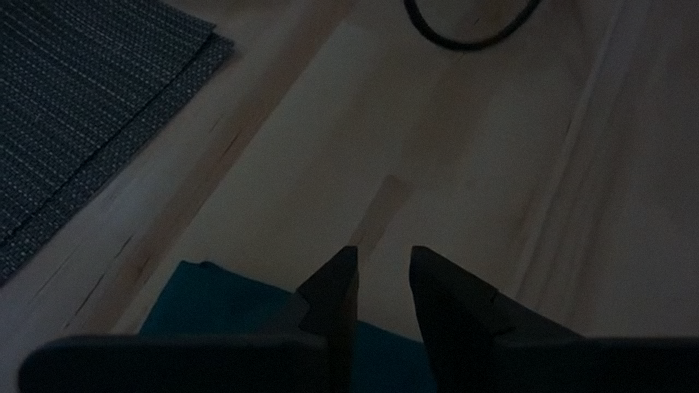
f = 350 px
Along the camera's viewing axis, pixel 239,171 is 232 millimeters out.
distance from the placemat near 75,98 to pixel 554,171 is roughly 338 millimeters
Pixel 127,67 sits 266 millimeters from the camera.
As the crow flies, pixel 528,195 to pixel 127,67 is 301 millimeters.
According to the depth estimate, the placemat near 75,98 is 256 millimeters from the camera.
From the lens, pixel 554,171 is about 226 millimeters away.
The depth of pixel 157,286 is 205 millimeters.
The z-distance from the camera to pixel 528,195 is 220 millimeters.
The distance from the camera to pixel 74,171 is 233 millimeters.
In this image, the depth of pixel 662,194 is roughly 218 millimeters.
